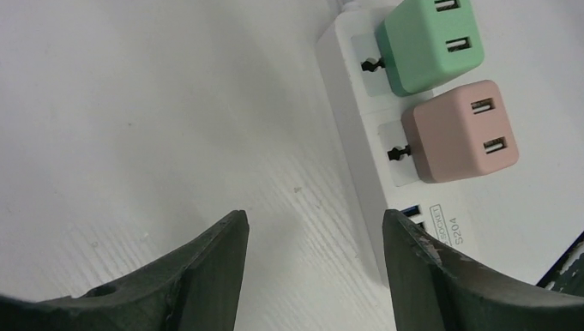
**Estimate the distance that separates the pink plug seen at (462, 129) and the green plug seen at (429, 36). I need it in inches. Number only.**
1.7

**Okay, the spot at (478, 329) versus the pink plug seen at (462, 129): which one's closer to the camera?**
spot at (478, 329)

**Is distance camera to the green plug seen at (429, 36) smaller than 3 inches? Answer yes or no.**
No

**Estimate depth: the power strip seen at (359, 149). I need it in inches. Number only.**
8.0

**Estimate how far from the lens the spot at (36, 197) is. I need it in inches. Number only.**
7.0

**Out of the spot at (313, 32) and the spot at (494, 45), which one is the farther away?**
spot at (494, 45)

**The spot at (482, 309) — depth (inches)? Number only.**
2.3

